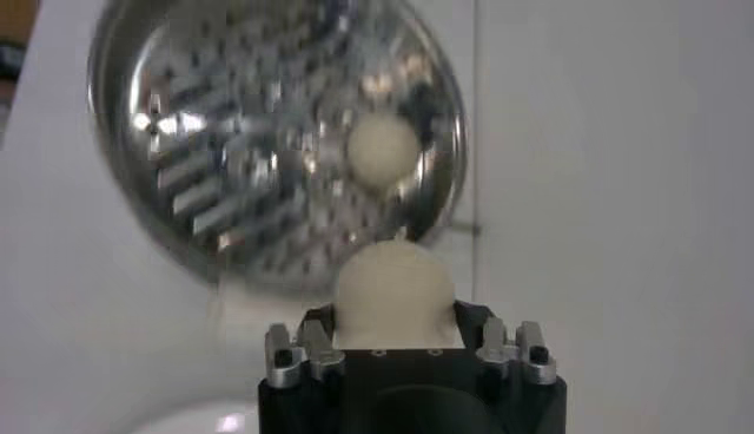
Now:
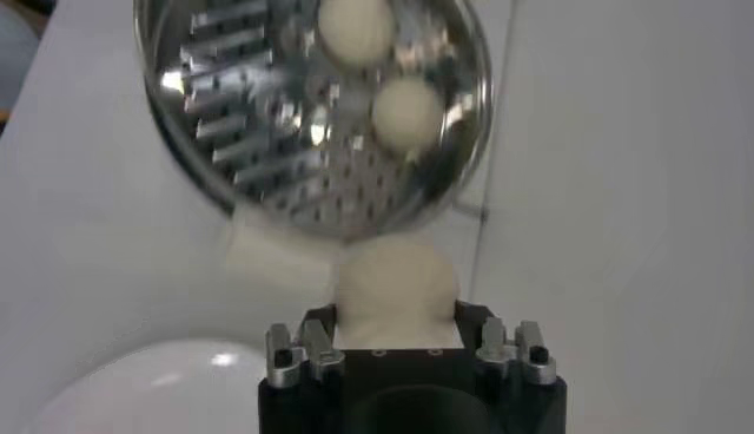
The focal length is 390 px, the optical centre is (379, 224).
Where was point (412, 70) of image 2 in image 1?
[382, 105]
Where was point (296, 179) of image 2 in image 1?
[280, 234]
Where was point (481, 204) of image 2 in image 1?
[472, 220]
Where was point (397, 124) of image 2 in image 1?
[374, 164]
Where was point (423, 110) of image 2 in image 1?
[399, 141]
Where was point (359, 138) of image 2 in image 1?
[339, 182]
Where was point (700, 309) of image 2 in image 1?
[705, 308]
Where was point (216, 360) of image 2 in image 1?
[222, 425]
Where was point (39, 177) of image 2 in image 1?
[21, 266]
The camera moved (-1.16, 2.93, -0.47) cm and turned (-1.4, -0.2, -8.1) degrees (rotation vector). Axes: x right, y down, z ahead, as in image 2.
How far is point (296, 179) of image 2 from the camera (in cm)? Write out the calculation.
Same point in image 1: (280, 234)
Lens distortion: small
With the camera's turn undone = (280, 234) rotated by (1.4, 0.2, 8.1) degrees = (282, 211)
Shift in y = 211 - 179 = 32 px
Pixels from centre = 211 - 224 = -13 px
Depth = (focal length * move down - pixels from centre * move ahead) / shift = (390 * 2.93 - (-13) * (-0.47)) / 32 = (1142.7 - 6.11) / 32 = 1136.59 / 32 = 35.5 cm
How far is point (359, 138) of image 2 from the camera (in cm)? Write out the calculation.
Same point in image 1: (339, 182)
Lens distortion: small
With the camera's turn undone = (339, 182) rotated by (1.4, 0.2, 8.1) degrees = (347, 167)
Shift in y = 167 - 138 = 29 px
Pixels from centre = 167 - 224 = -57 px
Depth = (focal length * move down - pixels from centre * move ahead) / shift = (390 * 2.93 - (-57) * (-0.47)) / 29 = (1142.7 - 26.79) / 29 = 1115.91 / 29 = 38.5 cm
